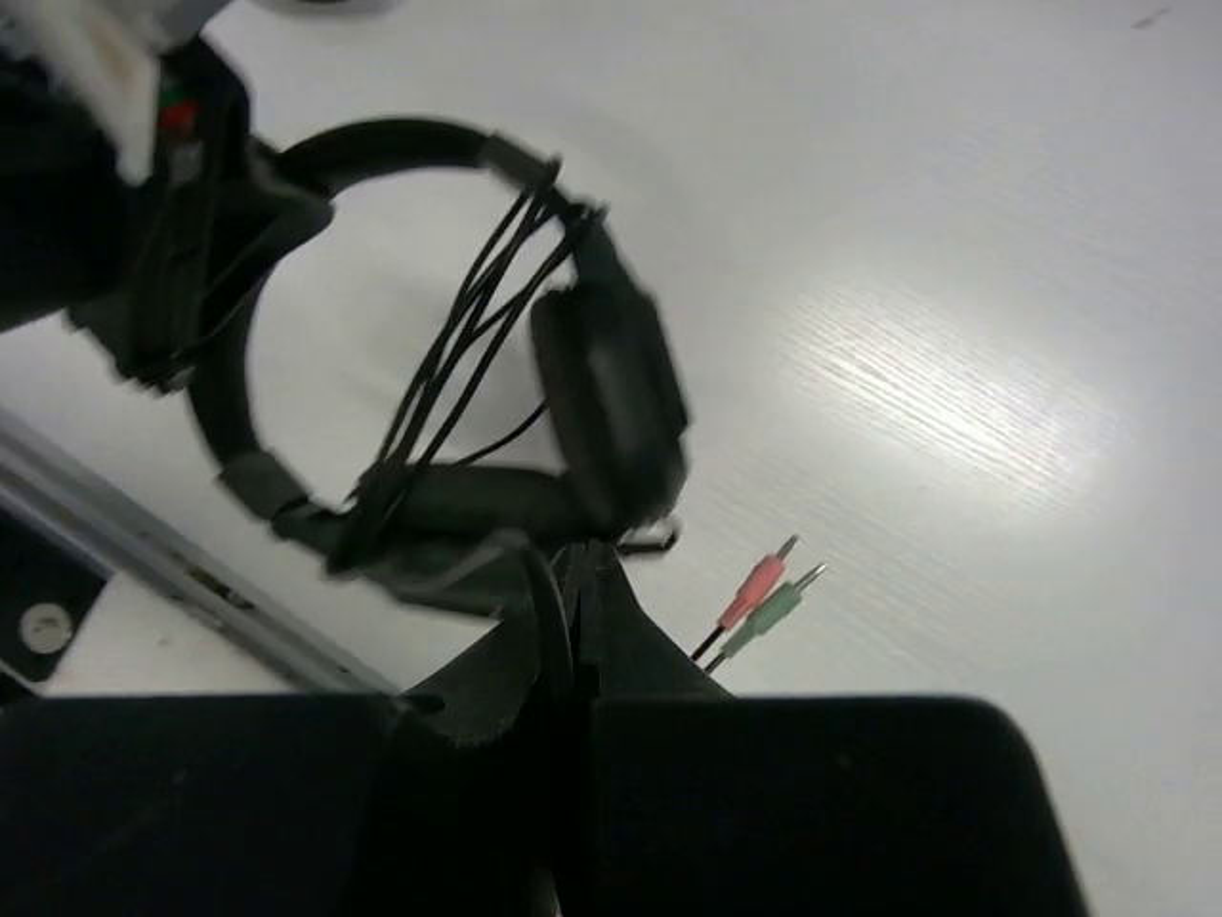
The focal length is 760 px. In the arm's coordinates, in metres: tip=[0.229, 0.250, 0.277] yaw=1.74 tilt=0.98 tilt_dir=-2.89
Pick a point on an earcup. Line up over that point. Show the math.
Earcup: pixel (617, 409)
Where the gripper would land: (665, 549)
Offset right in the image ≈ -0.004 m
Offset up in the image ≈ 0.045 m
Image right, in the arm's axes = (cos(yaw), sin(yaw)) = (cos(1.74), sin(1.74)) = (-0.168, 0.986)
Image up, in the arm's axes = (-sin(yaw), cos(yaw)) = (-0.986, -0.168)
Move = offset right · image right + offset up · image up = -0.004 · (-0.168, 0.986) + 0.045 · (-0.986, -0.168) = (-0.044, -0.012) m
New position = tip + move = (0.229, 0.250) + (-0.044, -0.012) = (0.185, 0.238) m
Length of the move = √((-0.044)² + (-0.012)²) = 0.046 m
Lined up before the move (within 0.02 m)? 0.046 ≥ 0.02, so no
